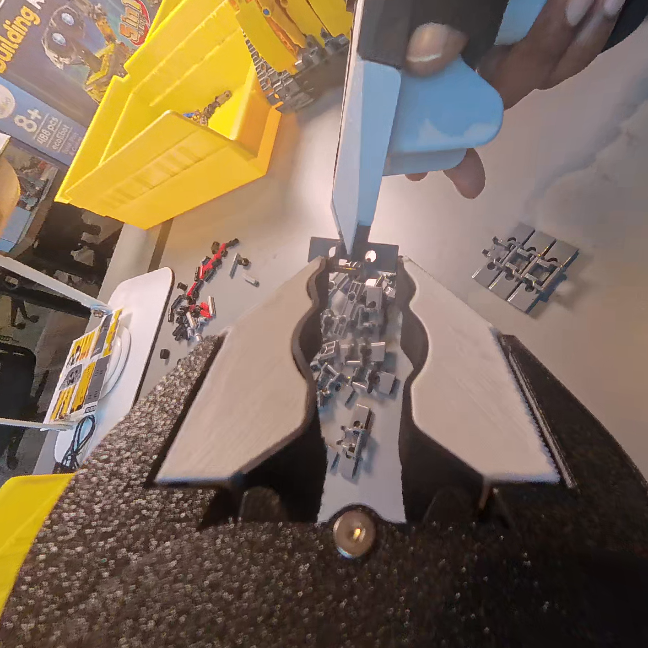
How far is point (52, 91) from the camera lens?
0.523 metres

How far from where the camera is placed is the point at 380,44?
10.7 centimetres

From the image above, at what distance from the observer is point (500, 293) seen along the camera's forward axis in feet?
0.587

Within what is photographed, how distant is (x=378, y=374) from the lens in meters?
0.212

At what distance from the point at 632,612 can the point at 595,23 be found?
18.4 centimetres

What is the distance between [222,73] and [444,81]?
46.9cm

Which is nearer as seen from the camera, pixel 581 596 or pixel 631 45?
pixel 581 596

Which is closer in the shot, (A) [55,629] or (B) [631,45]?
(A) [55,629]

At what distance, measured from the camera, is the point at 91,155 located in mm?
518

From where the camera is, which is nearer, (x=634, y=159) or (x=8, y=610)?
(x=8, y=610)

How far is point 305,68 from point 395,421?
311mm

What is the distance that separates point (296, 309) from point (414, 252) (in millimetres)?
141

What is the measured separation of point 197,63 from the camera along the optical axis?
0.481 meters

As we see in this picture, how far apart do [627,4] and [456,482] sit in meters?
0.222

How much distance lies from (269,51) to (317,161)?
0.320 feet

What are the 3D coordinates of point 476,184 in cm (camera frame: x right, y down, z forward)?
(7.5, -6.8, 16.8)

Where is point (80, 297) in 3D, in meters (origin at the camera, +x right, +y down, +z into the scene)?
(-0.283, -0.033, 0.474)

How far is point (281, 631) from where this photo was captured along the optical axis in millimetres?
46

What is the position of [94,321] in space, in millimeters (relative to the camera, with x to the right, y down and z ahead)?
(-329, -6, 584)

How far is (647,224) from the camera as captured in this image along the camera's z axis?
0.143 metres

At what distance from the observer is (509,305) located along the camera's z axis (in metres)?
0.176
